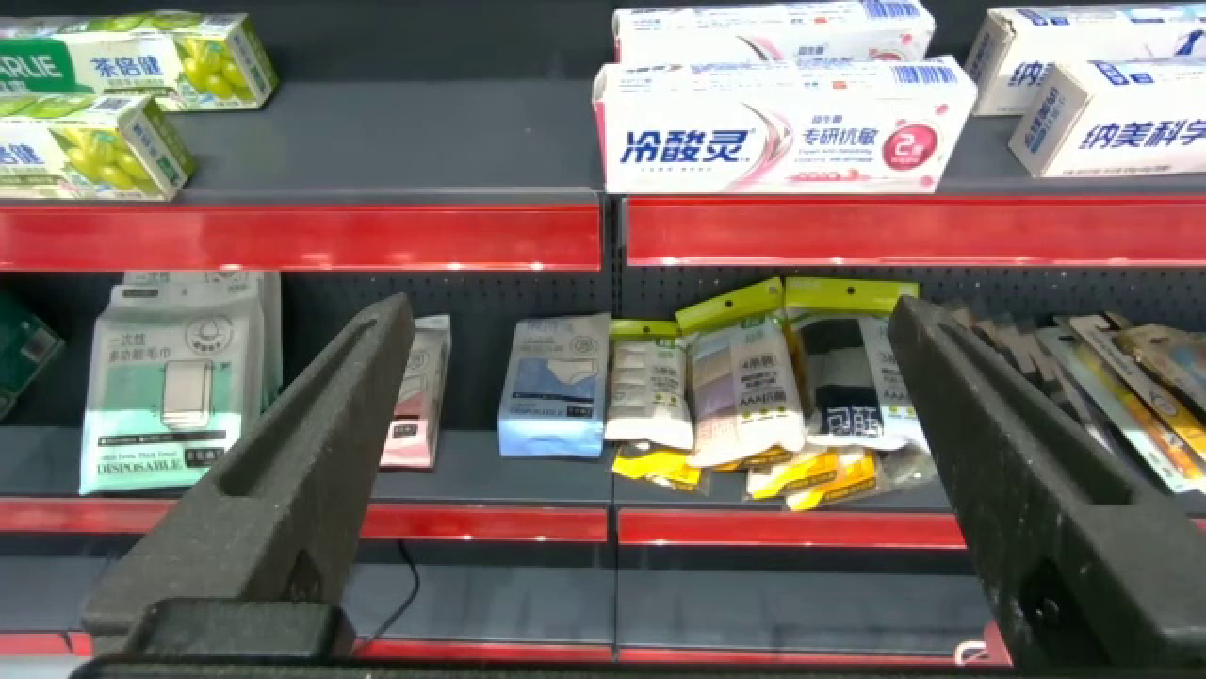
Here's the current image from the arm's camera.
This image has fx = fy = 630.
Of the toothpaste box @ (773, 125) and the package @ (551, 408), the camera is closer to the toothpaste box.
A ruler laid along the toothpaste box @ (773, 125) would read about 18.7 centimeters.
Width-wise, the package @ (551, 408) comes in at 11.4 centimeters.
